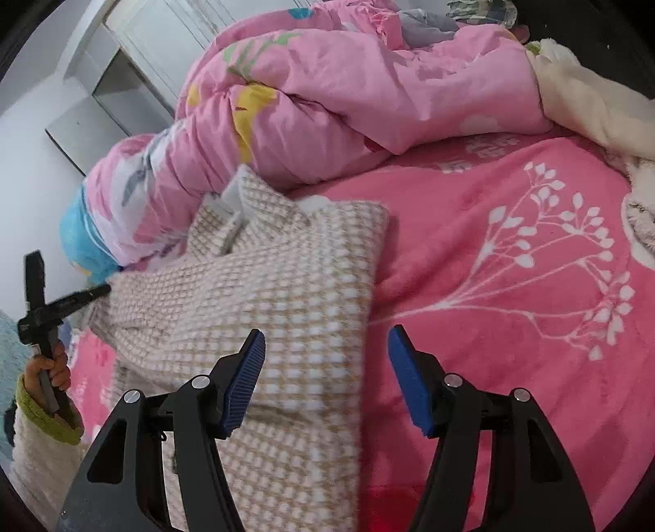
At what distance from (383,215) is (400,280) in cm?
7.2

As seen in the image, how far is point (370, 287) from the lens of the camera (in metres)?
0.180

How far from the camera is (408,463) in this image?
0.116 metres

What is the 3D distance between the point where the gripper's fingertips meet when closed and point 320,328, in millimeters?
32

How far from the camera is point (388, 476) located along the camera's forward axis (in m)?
0.115

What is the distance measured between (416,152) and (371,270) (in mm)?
196

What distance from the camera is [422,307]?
0.546ft

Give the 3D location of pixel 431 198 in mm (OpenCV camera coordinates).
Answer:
(107, -71, 228)

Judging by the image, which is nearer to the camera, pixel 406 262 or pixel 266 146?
pixel 406 262

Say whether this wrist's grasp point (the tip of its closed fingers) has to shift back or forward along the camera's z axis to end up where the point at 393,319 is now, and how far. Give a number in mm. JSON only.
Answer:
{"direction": "forward", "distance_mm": 45}

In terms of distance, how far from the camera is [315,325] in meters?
0.164

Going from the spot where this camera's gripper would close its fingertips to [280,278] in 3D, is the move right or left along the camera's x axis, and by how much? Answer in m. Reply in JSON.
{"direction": "left", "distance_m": 0.037}

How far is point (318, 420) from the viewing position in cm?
13.1

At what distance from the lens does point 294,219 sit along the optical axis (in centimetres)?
28.6

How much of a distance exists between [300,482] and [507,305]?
17.2 cm

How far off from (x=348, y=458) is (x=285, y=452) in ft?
0.129

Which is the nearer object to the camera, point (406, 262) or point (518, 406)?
point (518, 406)

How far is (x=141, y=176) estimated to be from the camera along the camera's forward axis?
344 mm

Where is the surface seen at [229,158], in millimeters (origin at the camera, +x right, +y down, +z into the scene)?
(-133, -158, 314)

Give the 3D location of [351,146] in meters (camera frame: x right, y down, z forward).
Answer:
(0.033, -0.155, 0.289)

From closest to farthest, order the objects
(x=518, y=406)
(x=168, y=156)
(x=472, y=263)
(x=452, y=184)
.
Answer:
(x=518, y=406)
(x=472, y=263)
(x=452, y=184)
(x=168, y=156)

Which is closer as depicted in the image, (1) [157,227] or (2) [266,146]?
(2) [266,146]

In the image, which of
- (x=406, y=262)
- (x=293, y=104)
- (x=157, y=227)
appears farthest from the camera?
(x=157, y=227)

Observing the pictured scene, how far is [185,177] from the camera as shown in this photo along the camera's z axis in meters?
0.343

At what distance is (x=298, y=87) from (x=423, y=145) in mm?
177

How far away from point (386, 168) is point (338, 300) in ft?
0.668

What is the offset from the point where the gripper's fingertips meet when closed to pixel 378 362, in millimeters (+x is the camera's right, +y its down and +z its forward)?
(36, 27, 34)
